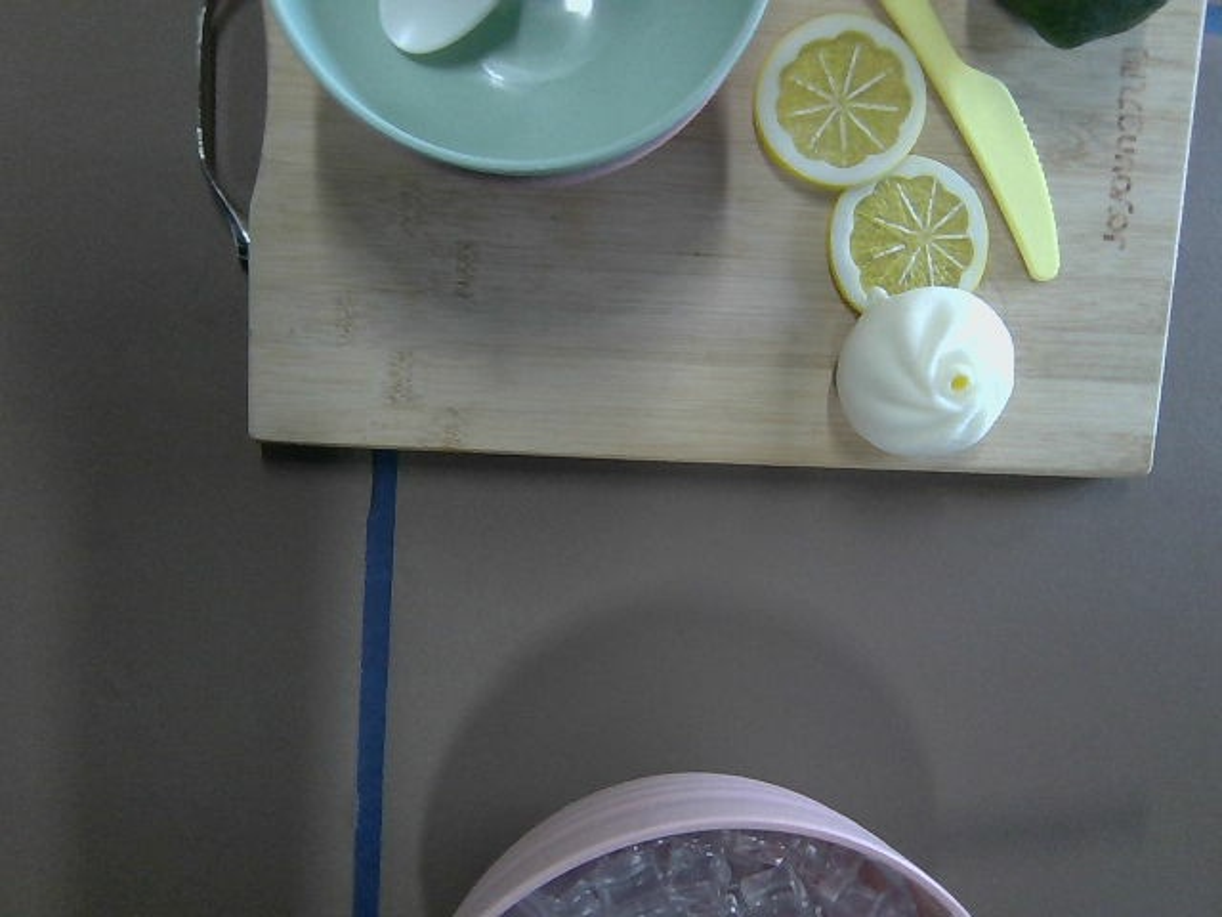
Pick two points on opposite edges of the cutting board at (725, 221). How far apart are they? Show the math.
Actual span: about 13.2 cm
Edge pixels: (720, 462), (728, 82)
Span in pixels = sqrt((728 - 720)^2 + (462 - 82)^2) = 380 px
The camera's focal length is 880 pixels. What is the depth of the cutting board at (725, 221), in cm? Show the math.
Depth = focal length * actual span / span in pixels = 880 * 13.2 / 380 = 30.6 cm
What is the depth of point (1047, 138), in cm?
31.7
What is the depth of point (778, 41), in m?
0.303
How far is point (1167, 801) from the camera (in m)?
0.356
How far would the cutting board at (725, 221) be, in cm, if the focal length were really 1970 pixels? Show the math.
Depth = focal length * actual span / span in pixels = 1970 * 13.2 / 380 = 68.4 cm
